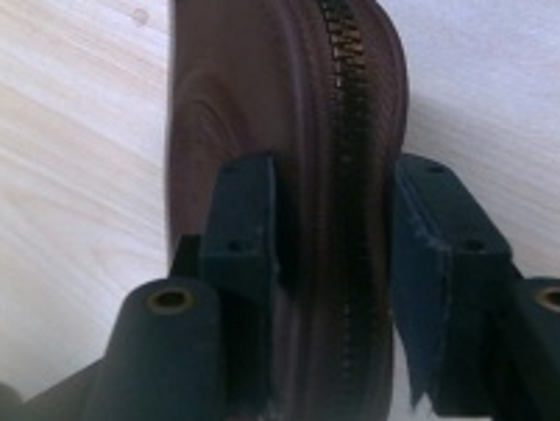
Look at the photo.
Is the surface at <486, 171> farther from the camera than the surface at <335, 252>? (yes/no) yes
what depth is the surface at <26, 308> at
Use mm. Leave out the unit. 224
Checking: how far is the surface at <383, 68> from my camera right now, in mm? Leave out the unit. 110
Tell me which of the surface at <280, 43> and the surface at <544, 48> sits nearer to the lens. surface at <280, 43>
